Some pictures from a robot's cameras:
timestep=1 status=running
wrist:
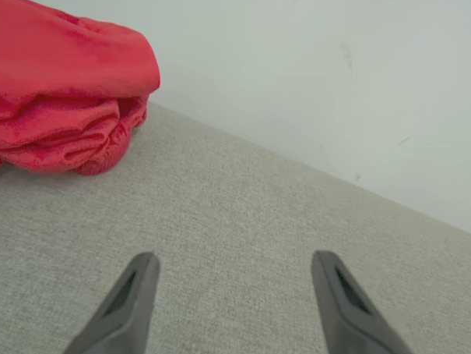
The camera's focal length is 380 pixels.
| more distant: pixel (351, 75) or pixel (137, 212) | Pixel (351, 75). |
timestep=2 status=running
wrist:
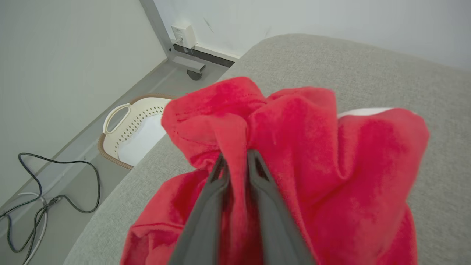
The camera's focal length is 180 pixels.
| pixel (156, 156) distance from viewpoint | 19.1 cm. |
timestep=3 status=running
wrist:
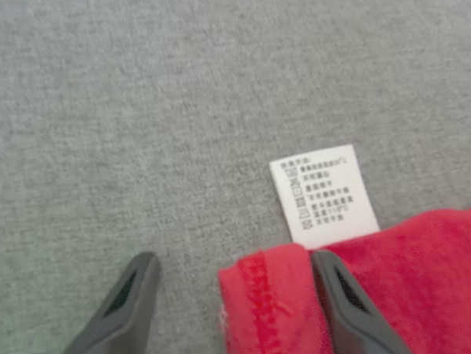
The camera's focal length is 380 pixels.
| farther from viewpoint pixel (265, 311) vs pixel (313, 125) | Pixel (313, 125). |
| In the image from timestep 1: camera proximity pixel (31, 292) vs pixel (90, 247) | Pixel (31, 292). |
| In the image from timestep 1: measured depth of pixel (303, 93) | 63.5 cm. |
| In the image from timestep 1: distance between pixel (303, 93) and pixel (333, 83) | 4.7 cm. |
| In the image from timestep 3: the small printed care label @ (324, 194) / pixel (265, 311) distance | 3.8 cm. |
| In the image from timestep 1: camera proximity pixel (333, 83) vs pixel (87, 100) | Pixel (87, 100). |
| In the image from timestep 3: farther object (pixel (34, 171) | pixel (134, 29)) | Pixel (134, 29). |
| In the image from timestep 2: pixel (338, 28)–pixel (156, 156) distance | 54.0 cm. |
